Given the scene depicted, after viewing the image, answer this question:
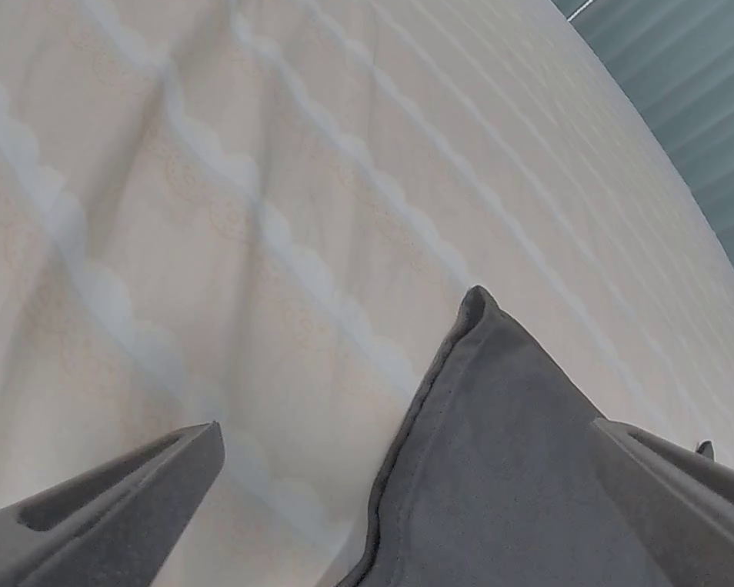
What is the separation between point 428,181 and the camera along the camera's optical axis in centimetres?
24.3

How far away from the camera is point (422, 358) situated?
19.5cm

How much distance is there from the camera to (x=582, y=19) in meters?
1.014

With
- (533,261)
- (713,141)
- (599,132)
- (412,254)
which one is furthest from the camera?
(713,141)

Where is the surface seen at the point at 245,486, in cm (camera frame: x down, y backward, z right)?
(6.9, -13.5, -4.3)

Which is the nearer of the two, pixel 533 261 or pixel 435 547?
pixel 435 547

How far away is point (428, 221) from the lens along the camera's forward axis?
0.758ft

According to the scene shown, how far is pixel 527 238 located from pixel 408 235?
0.120 m

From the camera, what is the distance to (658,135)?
1.112 metres

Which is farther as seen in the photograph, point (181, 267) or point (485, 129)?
point (485, 129)

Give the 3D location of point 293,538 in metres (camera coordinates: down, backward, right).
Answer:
(0.091, -0.138, -0.028)

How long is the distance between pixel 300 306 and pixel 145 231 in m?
0.069

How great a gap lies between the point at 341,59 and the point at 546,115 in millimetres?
289

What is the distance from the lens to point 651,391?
0.323 metres

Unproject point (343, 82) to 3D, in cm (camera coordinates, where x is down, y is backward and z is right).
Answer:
(-13.2, -23.1, -1.7)

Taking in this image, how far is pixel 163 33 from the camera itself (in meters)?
0.167

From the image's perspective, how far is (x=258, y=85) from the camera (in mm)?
191

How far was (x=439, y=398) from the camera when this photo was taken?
18.8 cm

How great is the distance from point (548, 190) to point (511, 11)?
412mm

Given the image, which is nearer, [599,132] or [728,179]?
[599,132]

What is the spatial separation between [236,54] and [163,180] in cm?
9.4

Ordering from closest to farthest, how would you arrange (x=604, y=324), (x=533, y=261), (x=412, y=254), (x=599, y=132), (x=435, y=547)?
(x=435, y=547), (x=412, y=254), (x=533, y=261), (x=604, y=324), (x=599, y=132)

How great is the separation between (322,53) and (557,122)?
0.328m
